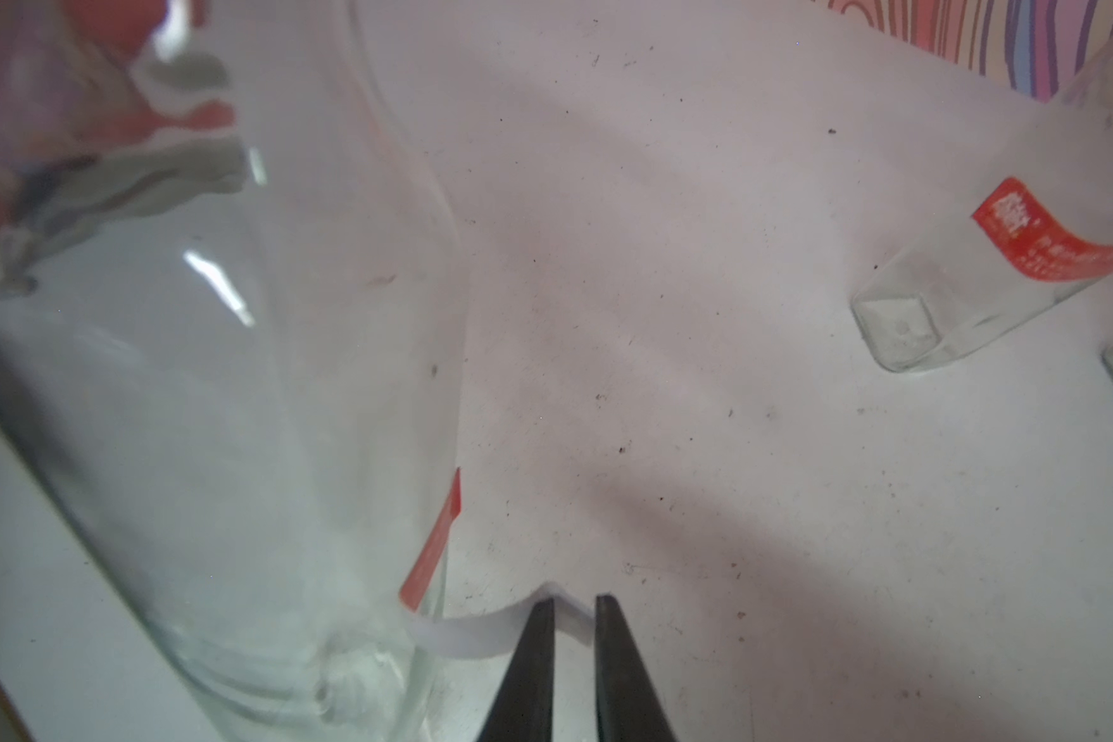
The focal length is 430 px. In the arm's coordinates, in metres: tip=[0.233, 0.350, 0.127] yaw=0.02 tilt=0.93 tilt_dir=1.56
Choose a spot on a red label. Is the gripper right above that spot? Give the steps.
Red label: at (1045, 251)
Going straight down, the gripper lands at: (570, 614)
Offset right in the picture: about 0.184 m
Offset up in the picture: about 0.123 m
Picture right, in the arm's axes = (cos(yaw), sin(yaw)) = (cos(0.02), sin(0.02)) = (1.000, 0.020)
Picture up, in the arm's axes = (-sin(yaw), cos(yaw)) = (-0.020, 1.000)
Move = offset right * picture right + offset up * picture up = 0.184 * (1.000, 0.020) + 0.123 * (-0.020, 1.000) = (0.182, 0.127) m
Goal = tip + move = (0.233, 0.350) + (0.182, 0.127) = (0.415, 0.477) m
Distance to move = sqrt(0.182^2 + 0.127^2) = 0.222 m
Lined up (within 0.02 m)? 0.222 >= 0.02, so no
